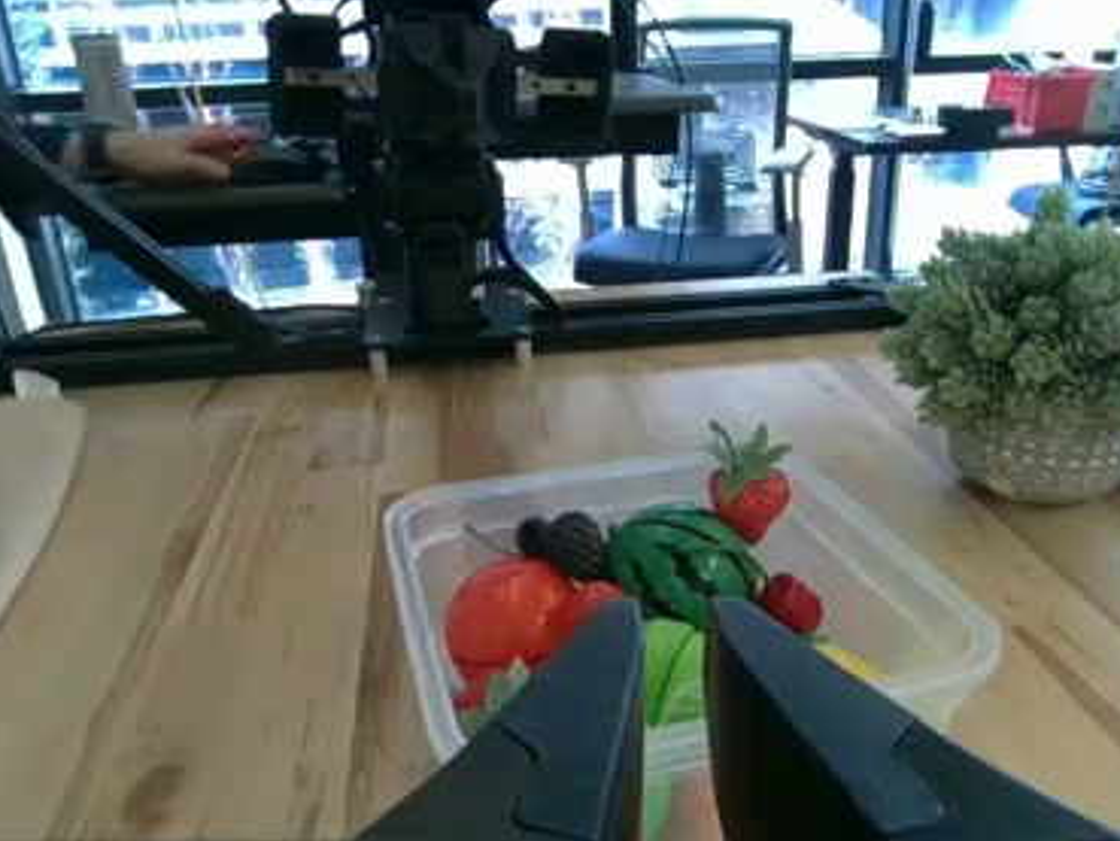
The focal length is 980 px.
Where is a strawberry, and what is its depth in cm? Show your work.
Position in the image: (745, 484)
Edges: (711, 482), (787, 482)
Span in pixels = 787 - 711 = 76 px
True span: about 3.1 cm
Depth = focal length * true span / span in pixels = 980 * 3.1 / 76 = 40.0 cm
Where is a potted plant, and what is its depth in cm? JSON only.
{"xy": [1042, 344], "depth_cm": 47.3}
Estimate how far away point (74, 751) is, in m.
0.38
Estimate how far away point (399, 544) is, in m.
0.38
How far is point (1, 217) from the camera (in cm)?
76.4
